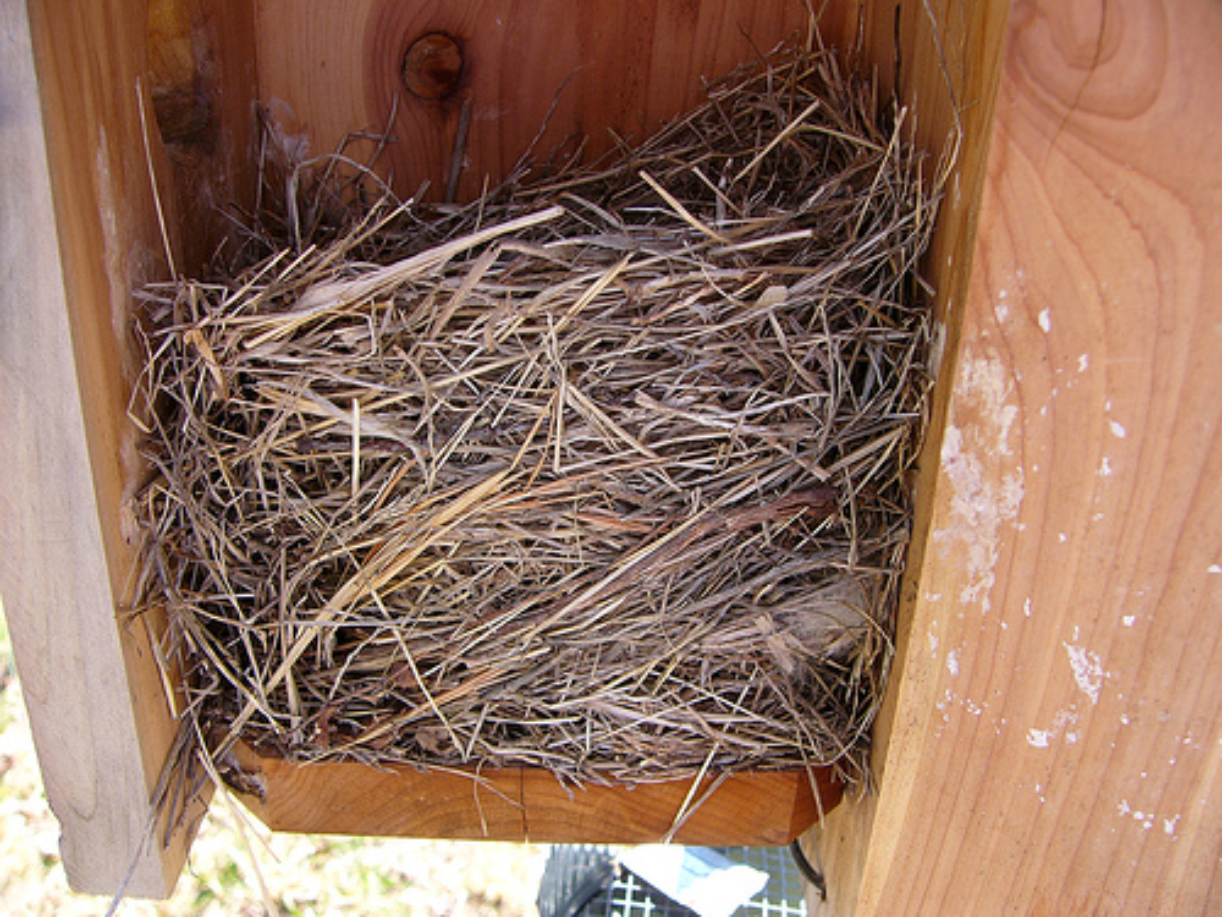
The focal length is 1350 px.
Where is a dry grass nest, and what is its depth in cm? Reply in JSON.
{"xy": [551, 453], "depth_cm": 27.3}
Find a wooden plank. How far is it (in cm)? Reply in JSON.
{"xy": [526, 803], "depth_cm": 29.2}
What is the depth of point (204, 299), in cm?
27.1
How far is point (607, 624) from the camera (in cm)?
27.8
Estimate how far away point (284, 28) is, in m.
0.321
